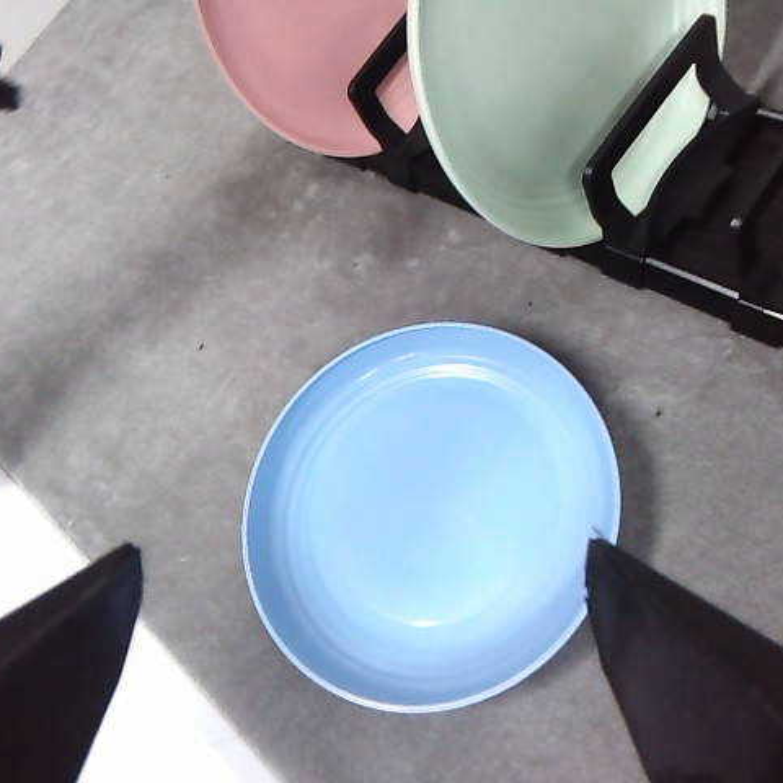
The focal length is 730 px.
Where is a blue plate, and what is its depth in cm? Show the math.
Position in the image: (436, 480)
Opposite edges: (354, 701), (503, 332)
Apparent size = sqrt((503 - 354)^2 + (701 - 332)^2) = 398 px
True size ≈ 19.4 cm
Distance = focal length * true size / apparent size = 730 * 19.4 / 398 = 35.6 cm
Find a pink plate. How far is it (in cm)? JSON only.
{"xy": [291, 56], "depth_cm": 47.1}
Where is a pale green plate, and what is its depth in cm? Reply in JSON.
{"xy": [522, 82], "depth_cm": 36.5}
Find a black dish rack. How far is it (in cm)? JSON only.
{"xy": [751, 232], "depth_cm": 32.0}
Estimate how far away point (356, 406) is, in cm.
42.1
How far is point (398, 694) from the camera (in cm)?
34.4
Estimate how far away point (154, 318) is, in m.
0.543
